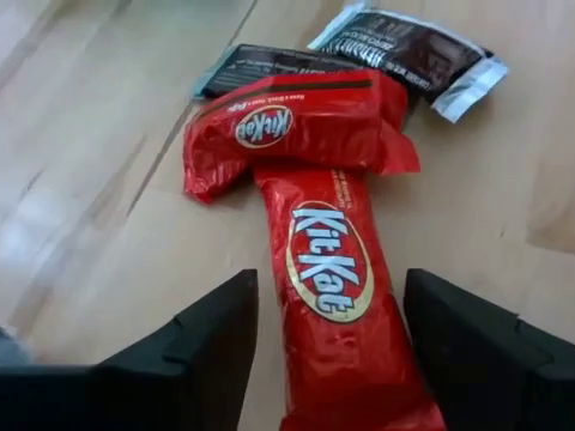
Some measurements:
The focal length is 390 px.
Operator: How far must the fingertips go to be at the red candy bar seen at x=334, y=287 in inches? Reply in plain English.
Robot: About 0.6 inches from the red candy bar seen at x=334, y=287.
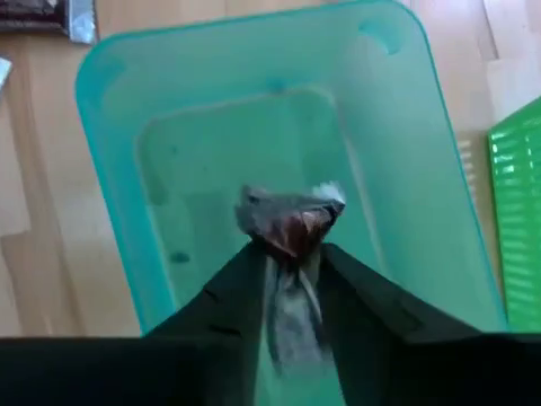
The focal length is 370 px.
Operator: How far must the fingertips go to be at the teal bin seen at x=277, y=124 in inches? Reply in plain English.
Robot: About 3.9 inches from the teal bin.
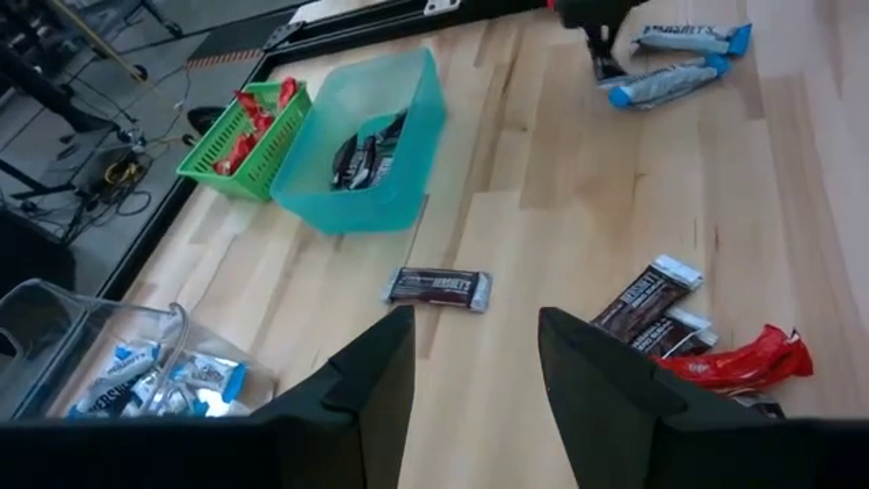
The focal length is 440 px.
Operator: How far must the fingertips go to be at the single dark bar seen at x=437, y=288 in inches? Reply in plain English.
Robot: About 9.0 inches from the single dark bar seen at x=437, y=288.
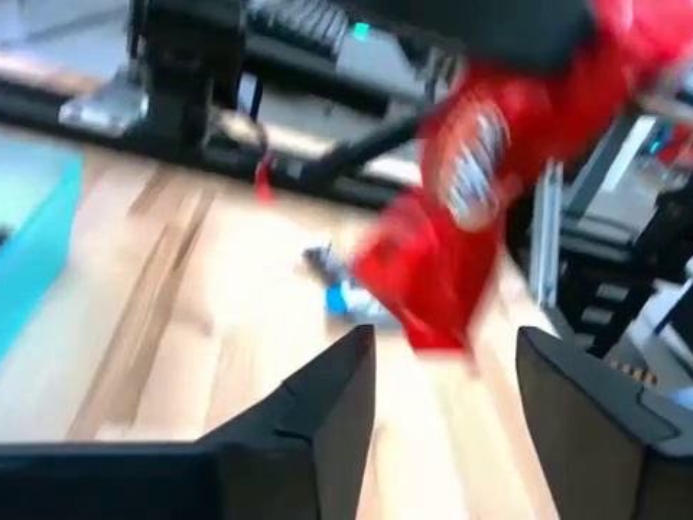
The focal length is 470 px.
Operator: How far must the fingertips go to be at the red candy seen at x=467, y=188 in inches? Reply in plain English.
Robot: About 1.4 inches from the red candy seen at x=467, y=188.
